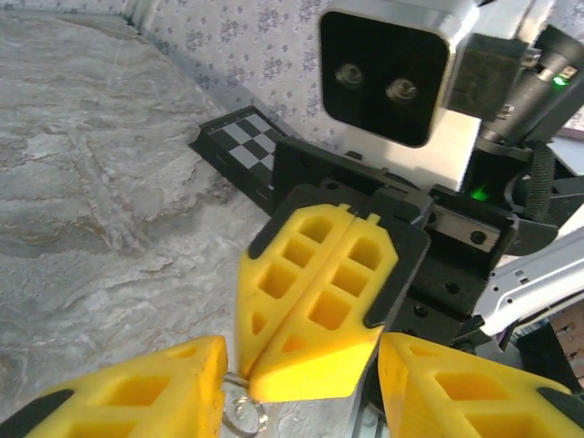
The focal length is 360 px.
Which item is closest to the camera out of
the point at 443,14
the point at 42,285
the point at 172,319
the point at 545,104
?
the point at 443,14

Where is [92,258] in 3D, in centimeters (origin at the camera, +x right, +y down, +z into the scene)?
(-20.4, 3.9, 35.5)

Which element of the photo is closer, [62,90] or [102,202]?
[102,202]

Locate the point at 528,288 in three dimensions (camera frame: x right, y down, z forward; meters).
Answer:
(0.225, 0.067, 0.343)

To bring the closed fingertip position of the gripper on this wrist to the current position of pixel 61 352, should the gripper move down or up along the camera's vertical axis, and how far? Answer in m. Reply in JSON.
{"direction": "down", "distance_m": 0.074}

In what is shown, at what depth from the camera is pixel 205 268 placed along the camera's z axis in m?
0.429

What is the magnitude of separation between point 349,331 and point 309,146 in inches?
3.28

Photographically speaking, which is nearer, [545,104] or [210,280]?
[545,104]

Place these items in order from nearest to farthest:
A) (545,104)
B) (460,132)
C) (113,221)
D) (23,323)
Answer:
(460,132) → (545,104) → (23,323) → (113,221)

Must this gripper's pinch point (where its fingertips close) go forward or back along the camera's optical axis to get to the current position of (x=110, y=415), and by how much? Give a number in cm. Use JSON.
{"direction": "back", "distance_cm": 3.5}

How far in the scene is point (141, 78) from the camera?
0.606 m

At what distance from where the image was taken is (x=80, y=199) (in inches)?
15.35

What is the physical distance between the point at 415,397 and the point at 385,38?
0.306 feet

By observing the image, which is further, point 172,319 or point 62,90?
point 62,90

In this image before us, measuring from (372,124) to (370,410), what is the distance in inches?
16.18

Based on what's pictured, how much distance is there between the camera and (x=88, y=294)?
331mm

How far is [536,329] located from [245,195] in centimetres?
54.2

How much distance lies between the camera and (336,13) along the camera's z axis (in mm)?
105

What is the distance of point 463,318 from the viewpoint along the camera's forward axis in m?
0.148

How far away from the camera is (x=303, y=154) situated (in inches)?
5.90

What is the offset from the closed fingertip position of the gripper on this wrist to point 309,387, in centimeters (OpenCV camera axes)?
(0.3, 1.4, 1.1)

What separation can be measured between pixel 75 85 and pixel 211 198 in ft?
0.814

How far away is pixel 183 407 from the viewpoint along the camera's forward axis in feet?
0.202

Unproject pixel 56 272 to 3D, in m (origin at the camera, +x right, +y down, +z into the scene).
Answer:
(-0.221, 0.049, 0.326)

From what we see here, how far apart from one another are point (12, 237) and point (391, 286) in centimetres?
36.0

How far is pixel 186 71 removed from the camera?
790mm

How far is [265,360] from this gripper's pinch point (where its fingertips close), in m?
0.011
